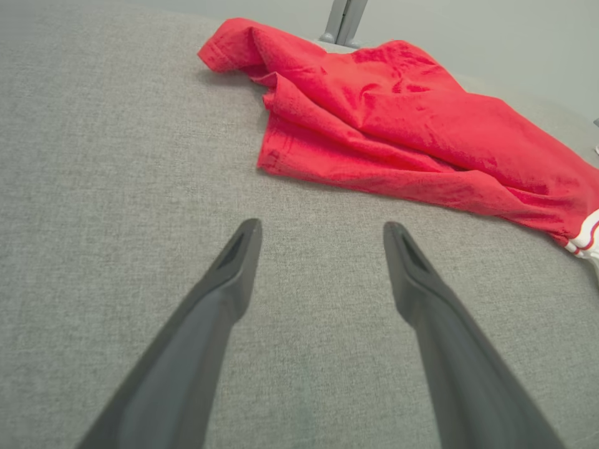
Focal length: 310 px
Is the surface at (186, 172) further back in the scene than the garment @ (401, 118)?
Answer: no
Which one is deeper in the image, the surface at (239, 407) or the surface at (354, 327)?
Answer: the surface at (354, 327)
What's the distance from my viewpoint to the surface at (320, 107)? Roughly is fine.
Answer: 0.26 m
